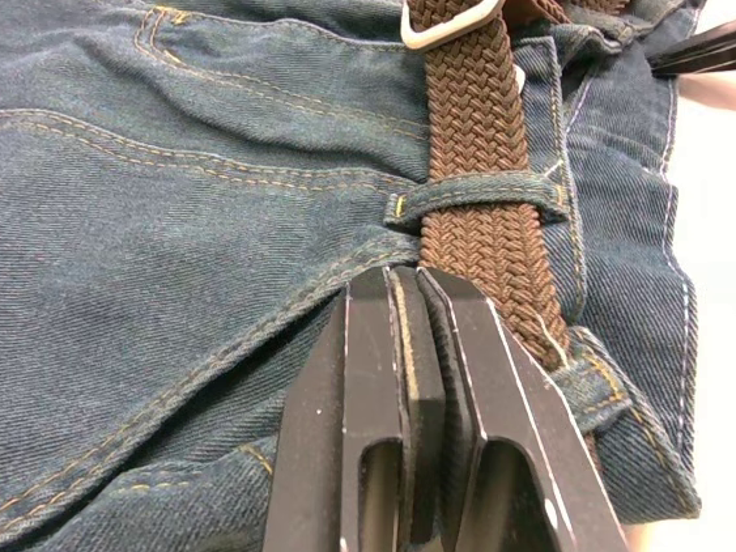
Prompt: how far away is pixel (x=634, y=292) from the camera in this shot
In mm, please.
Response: 135 mm

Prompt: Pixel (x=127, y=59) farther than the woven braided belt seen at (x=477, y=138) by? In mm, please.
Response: 47 mm

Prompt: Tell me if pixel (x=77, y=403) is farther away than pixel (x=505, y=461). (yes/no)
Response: yes

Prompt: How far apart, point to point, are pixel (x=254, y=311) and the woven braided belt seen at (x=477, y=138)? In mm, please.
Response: 86 mm

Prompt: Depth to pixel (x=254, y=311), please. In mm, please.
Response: 135 mm

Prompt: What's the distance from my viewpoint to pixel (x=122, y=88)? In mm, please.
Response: 199 mm

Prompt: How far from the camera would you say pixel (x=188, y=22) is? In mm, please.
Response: 227 mm

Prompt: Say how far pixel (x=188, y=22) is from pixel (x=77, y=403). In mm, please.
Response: 180 mm

